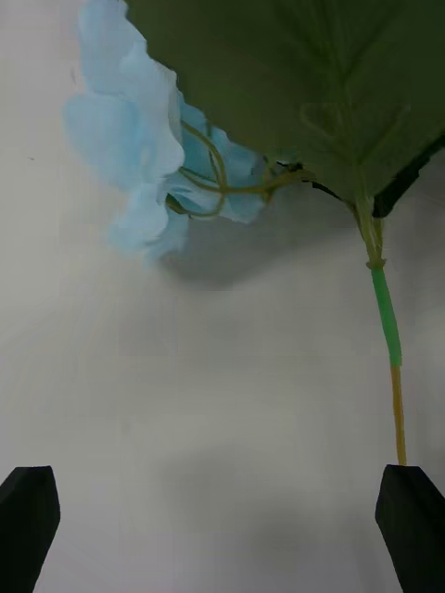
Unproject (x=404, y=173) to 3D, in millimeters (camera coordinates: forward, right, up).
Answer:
(104, 53, 36)

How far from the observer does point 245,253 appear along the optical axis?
0.520 feet

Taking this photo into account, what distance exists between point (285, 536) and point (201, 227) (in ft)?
0.447

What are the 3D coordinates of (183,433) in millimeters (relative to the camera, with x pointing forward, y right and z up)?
(160, -16, -60)

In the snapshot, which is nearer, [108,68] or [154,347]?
[108,68]

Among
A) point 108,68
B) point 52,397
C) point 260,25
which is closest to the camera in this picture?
point 260,25

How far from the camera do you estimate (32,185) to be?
177 mm

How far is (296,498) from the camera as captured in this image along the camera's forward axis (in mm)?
150

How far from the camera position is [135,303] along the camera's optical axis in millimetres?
166

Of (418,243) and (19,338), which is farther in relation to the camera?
(19,338)

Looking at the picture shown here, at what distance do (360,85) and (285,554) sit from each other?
0.170 m

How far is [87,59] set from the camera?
0.342ft

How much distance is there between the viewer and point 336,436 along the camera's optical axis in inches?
5.86

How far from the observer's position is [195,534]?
0.514 ft

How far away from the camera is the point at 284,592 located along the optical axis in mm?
150

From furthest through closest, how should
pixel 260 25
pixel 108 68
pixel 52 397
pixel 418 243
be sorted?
pixel 52 397, pixel 418 243, pixel 108 68, pixel 260 25

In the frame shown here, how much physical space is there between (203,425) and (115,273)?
79 mm

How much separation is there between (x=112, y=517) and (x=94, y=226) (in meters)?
0.134

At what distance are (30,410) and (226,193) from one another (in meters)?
0.138

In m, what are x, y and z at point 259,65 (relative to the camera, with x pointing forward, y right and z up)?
(0.081, 0.009, 0.052)

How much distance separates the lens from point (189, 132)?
0.383 feet

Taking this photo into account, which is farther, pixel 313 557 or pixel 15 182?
pixel 15 182
